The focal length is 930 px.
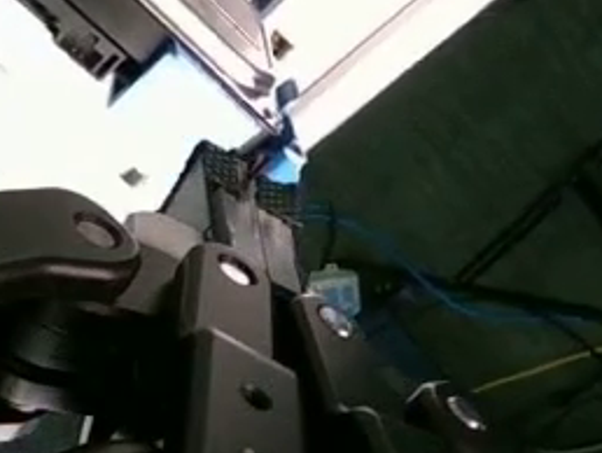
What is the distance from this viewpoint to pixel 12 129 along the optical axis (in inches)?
14.20

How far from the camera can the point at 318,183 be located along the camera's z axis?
132.0cm

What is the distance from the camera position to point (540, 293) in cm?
143.7

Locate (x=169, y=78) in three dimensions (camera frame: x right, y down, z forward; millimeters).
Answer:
(-27, -30, 190)

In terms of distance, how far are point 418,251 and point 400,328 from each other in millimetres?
132

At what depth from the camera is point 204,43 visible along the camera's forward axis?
19.5 cm

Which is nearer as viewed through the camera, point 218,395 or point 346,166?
point 218,395

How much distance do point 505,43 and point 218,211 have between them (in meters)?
1.148

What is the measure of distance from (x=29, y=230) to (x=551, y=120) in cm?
125.6

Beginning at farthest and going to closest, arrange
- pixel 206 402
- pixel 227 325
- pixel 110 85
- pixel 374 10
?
pixel 374 10, pixel 110 85, pixel 227 325, pixel 206 402

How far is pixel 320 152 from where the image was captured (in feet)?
4.256

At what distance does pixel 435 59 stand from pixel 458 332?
44.2 centimetres

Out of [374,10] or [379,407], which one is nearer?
[379,407]

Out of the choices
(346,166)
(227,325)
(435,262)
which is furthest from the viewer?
(435,262)

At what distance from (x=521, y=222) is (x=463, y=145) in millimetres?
155

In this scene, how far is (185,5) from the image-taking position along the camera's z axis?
19.3cm

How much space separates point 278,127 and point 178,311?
102 mm

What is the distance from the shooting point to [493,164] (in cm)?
132.5

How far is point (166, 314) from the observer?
113 mm

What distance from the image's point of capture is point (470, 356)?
1485 millimetres

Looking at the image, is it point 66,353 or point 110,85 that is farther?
point 110,85

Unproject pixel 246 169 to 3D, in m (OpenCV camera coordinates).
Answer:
(-0.010, -0.010, 0.167)

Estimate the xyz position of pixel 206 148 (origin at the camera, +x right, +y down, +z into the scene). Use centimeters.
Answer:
(-1.7, -1.4, 16.7)
